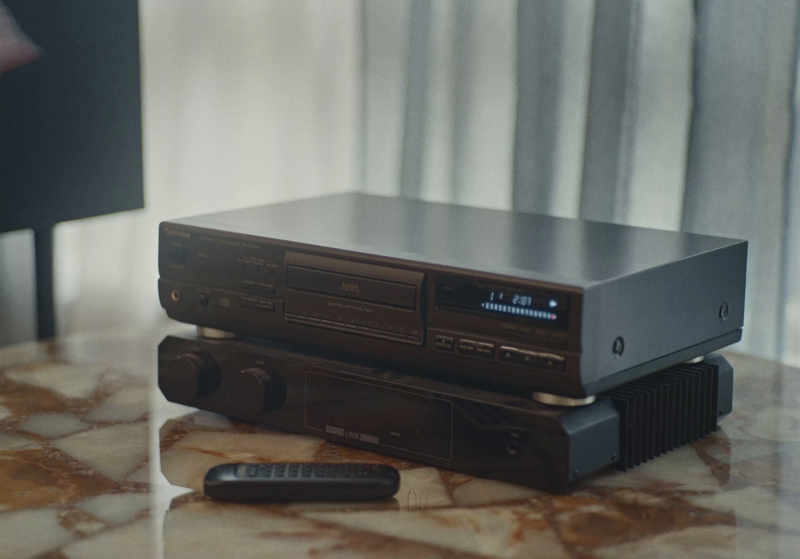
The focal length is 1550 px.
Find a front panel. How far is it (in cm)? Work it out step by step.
Position in the image: (377, 307)
Endpoints: (159, 266), (578, 345)
Span in the image = sqrt((578 - 159)^2 + (345 - 266)^2) = 426 px
True span ≈ 35.6 cm
Depth = focal length * true span / span in the image = 1550 * 35.6 / 426 = 129.5 cm
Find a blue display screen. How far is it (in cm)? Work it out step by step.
Position in the image: (503, 301)
Endpoints: (436, 290), (567, 312)
Span in the image = sqrt((567 - 436)^2 + (312 - 290)^2) = 133 px
True span ≈ 10.5 cm
Depth = focal length * true span / span in the image = 1550 * 10.5 / 133 = 122.4 cm
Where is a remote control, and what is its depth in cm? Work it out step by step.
Position in the image: (300, 481)
Endpoints: (204, 483), (399, 481)
Span in the image = sqrt((399 - 204)^2 + (483 - 481)^2) = 195 px
True span ≈ 15.4 cm
Depth = focal length * true span / span in the image = 1550 * 15.4 / 195 = 122.4 cm
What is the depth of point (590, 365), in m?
1.21
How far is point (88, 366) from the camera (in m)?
1.60
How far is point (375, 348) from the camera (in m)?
1.30
